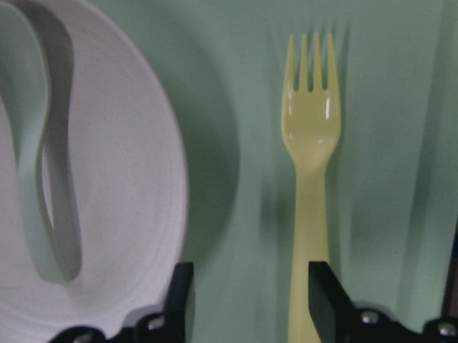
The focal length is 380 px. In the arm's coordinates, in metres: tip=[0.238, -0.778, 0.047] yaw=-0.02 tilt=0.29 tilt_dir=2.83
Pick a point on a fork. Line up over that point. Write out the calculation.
Fork: pixel (311, 119)
Where the gripper would land: (262, 263)
Gap right in the picture ≈ 0.025 m
Gap up in the picture ≈ 0.069 m
Picture right, in the arm's axes = (cos(yaw), sin(yaw)) = (cos(-0.02), sin(-0.02)) = (1.000, -0.020)
Picture up, in the arm's axes = (-sin(yaw), cos(yaw)) = (0.020, 1.000)
Move = gap right * picture right + gap up * picture up = 0.025 * (1.000, -0.020) + 0.069 * (0.020, 1.000) = (0.026, 0.069) m
Target = tip + move = (0.238, -0.778) + (0.026, 0.069) = (0.264, -0.709) m
Distance to move = sqrt(0.026^2 + 0.069^2) = 0.074 m
Lined up already (within 0.02 m)? 0.074 >= 0.02, so no
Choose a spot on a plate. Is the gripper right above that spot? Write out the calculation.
Plate: pixel (125, 149)
Where the gripper would land: (262, 263)
Gap right in the picture ≈ -0.068 m
Gap up in the picture ≈ 0.056 m
Picture right, in the arm's axes = (cos(yaw), sin(yaw)) = (cos(-0.02), sin(-0.02)) = (1.000, -0.020)
Picture up, in the arm's axes = (-sin(yaw), cos(yaw)) = (0.020, 1.000)
Move = gap right * picture right + gap up * picture up = -0.068 * (1.000, -0.020) + 0.056 * (0.020, 1.000) = (-0.067, 0.057) m
Target = tip + move = (0.238, -0.778) + (-0.067, 0.057) = (0.171, -0.721) m
Distance to move = sqrt((-0.067)^2 + 0.057^2) = 0.088 m
Lined up (within 0.02 m)? 0.088 >= 0.02, so no
